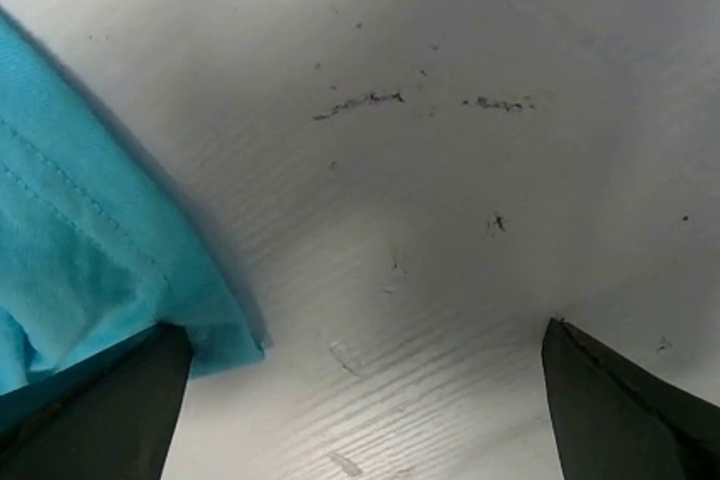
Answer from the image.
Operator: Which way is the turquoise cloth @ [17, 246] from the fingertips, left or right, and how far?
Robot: Left: 6.5 cm
